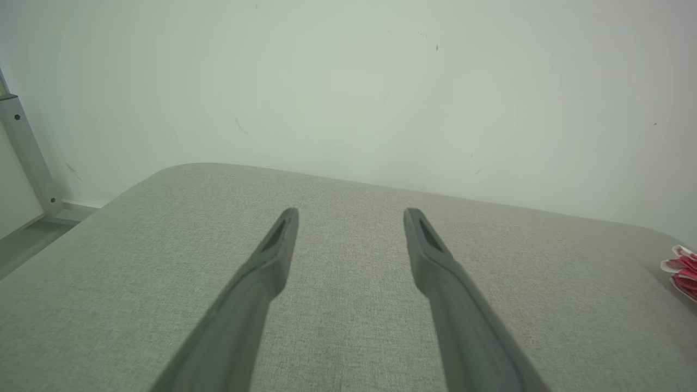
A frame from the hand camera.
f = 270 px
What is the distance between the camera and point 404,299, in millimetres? 246 mm.
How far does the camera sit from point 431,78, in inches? 20.8 in.
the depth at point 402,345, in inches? 8.3 in.
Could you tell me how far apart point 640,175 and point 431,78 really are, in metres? 0.589 m.
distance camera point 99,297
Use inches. 8.5 in.
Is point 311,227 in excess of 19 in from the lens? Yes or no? No.
